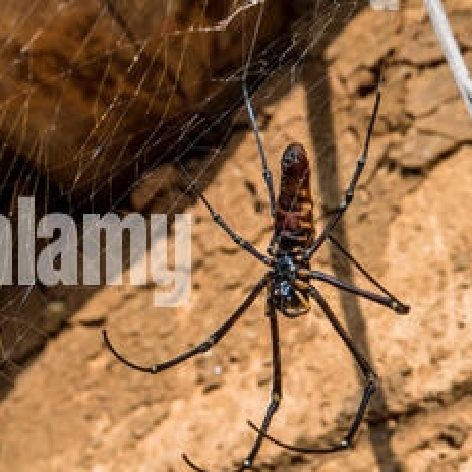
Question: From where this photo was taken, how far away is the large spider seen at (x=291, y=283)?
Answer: 15.6 inches

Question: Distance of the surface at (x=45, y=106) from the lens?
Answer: 17.5 inches

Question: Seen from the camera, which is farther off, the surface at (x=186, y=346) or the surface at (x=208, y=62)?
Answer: The surface at (x=186, y=346)

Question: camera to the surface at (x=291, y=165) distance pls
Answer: 13.5 inches

